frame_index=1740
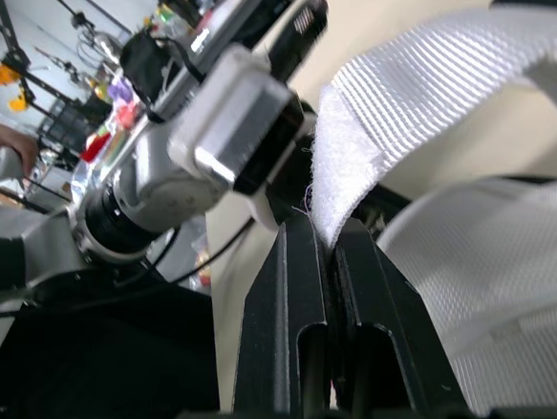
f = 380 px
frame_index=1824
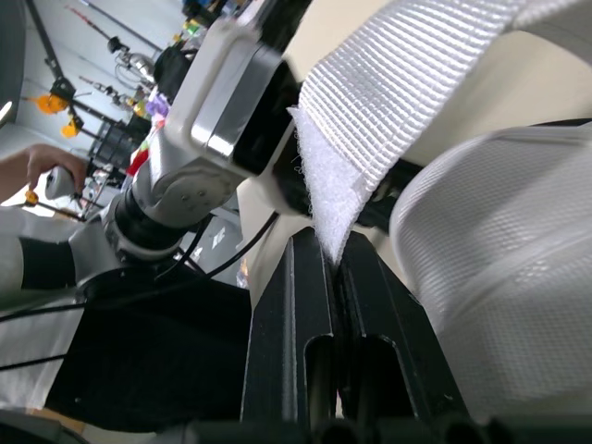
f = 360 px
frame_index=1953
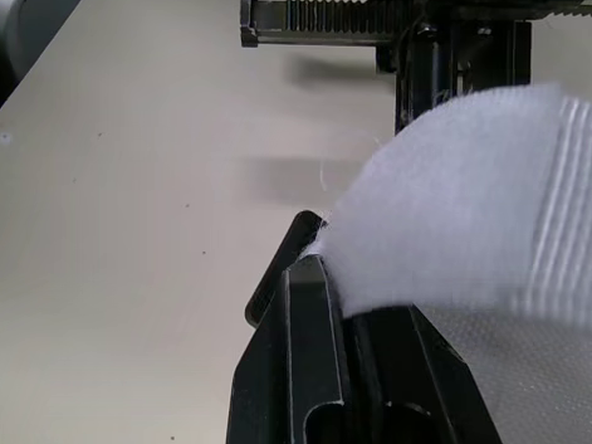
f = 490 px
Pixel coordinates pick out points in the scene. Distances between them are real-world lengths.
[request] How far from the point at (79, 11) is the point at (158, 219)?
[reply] 94 millimeters.
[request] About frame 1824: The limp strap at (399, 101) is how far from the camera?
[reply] 76 millimeters.
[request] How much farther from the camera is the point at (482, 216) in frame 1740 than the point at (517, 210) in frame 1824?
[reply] 24 millimeters.
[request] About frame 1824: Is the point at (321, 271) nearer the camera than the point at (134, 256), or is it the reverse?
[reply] The point at (321, 271).
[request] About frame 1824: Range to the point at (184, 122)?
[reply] 119 millimeters.
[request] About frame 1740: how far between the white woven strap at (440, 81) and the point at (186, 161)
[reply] 89 millimeters.
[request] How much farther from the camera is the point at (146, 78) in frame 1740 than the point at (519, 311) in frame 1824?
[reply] 1111 millimeters.
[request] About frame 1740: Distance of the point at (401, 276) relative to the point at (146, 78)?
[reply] 1286 millimeters.
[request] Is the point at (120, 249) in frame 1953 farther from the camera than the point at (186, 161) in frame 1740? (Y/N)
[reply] Y.
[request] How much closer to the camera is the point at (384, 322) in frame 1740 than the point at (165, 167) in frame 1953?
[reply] 112 millimeters.
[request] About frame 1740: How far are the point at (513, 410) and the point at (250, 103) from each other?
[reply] 107 millimeters.
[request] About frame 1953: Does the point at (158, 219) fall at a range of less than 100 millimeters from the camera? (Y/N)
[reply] N.
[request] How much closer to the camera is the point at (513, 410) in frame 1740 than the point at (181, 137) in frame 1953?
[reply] 130 millimeters.
